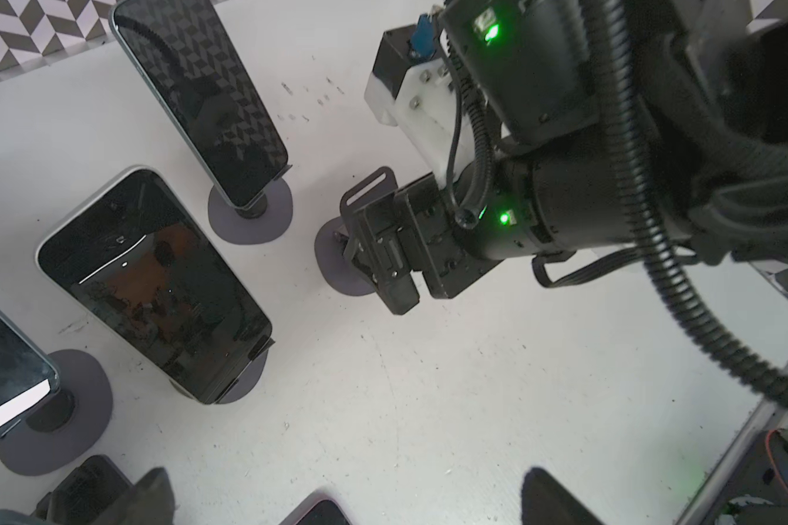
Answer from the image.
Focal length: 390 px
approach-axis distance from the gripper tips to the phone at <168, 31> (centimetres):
24.1
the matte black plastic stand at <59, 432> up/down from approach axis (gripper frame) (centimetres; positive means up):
-15.5
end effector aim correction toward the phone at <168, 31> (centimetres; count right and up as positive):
[-11.1, +10.0]
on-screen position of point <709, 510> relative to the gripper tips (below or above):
below
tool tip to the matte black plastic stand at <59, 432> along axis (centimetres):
15.6
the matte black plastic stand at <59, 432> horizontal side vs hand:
left
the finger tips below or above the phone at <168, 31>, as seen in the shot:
below
